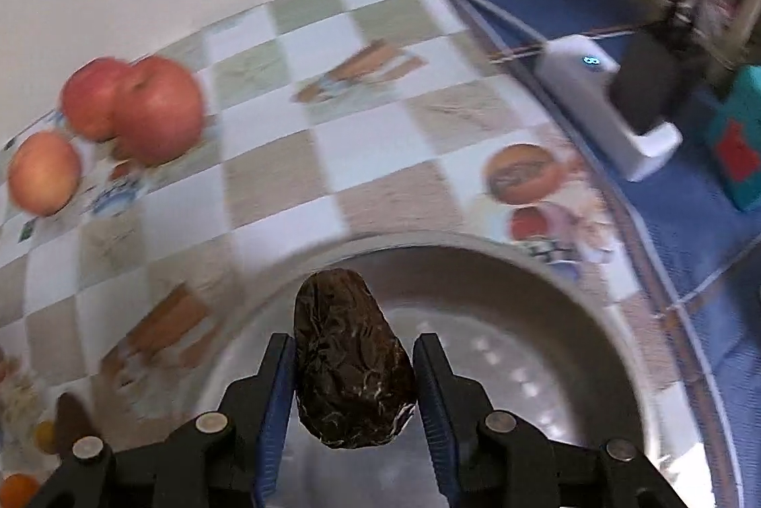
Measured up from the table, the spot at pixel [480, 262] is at 2.0 centimeters.
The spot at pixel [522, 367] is 0.0 centimeters above the table.
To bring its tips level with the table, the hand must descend 8.1 centimeters.
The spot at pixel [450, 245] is 2.5 centimeters above the table.
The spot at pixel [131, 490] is 14.5 centimeters above the table.
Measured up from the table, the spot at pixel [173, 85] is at 4.2 centimeters.
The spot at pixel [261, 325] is 2.0 centimeters above the table.
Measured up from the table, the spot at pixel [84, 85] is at 4.3 centimeters.
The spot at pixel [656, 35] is 8.1 centimeters above the table.
